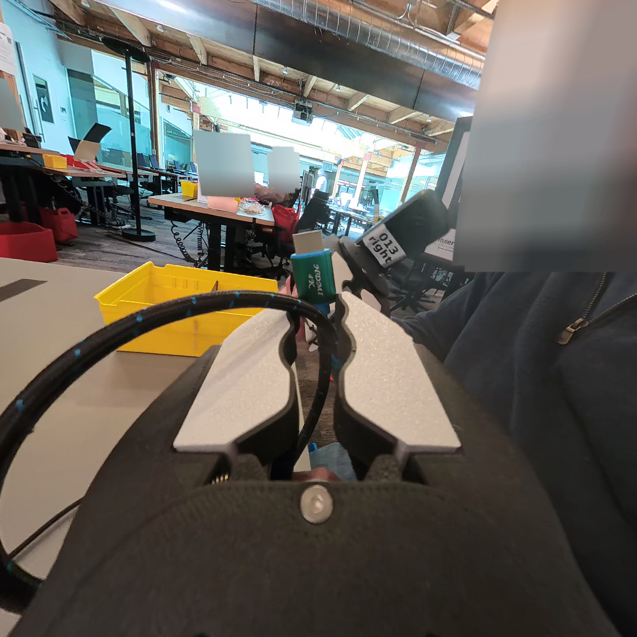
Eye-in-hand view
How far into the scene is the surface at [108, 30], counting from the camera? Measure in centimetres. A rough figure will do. approx. 497 centimetres
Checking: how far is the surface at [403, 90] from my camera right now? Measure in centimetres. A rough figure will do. approx. 369 centimetres
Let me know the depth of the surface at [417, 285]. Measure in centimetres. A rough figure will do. approx. 269 centimetres
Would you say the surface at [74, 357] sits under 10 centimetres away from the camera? yes
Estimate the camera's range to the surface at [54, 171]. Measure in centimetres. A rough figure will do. approx. 226 centimetres
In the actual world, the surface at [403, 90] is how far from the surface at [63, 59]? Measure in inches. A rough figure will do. approx. 245 inches
